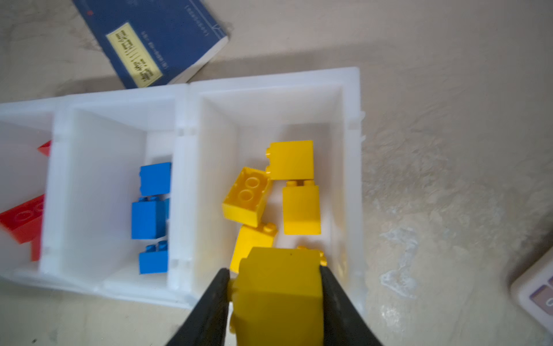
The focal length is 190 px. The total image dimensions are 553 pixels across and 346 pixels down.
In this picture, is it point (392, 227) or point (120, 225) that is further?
point (120, 225)

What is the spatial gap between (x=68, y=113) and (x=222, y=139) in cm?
13.3

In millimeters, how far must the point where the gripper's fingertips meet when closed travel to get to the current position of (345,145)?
84

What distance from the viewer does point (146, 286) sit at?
7.08 inches

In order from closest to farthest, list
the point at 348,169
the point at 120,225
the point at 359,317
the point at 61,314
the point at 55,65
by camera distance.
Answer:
the point at 359,317 < the point at 348,169 < the point at 120,225 < the point at 61,314 < the point at 55,65

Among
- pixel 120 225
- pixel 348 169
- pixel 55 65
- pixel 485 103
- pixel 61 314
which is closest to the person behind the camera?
pixel 348 169

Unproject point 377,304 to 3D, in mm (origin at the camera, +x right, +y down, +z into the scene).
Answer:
(96, 117, 180)

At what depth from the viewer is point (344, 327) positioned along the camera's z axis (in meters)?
0.062

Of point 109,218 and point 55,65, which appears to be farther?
point 55,65

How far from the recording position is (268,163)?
0.207 meters

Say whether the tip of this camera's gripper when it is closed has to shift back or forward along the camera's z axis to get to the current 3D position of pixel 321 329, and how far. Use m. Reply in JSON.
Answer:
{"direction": "back", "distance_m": 0.019}

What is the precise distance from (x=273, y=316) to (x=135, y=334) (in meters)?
0.257

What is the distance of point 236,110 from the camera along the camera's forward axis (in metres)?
0.168

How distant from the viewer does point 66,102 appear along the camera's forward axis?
168mm

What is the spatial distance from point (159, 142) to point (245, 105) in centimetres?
13.9

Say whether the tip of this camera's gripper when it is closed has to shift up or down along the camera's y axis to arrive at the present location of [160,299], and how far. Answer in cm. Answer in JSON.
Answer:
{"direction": "down", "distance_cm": 6.2}

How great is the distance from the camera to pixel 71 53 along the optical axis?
0.281 meters

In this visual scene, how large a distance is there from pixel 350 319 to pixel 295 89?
4.71 inches

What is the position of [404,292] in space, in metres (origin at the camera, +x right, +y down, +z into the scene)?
(0.119, 0.104, 0.177)

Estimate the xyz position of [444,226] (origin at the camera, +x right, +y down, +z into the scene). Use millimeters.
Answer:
(153, 48, 174)

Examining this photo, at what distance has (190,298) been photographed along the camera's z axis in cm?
14.0

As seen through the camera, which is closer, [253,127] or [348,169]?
[348,169]

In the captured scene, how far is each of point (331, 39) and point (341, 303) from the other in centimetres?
22.6

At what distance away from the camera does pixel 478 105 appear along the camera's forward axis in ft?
0.578

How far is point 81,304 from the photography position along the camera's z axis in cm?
24.7

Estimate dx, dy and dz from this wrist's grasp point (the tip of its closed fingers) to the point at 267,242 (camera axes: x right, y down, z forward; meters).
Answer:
(-0.004, 0.009, 0.076)

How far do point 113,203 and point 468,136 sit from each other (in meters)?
0.349
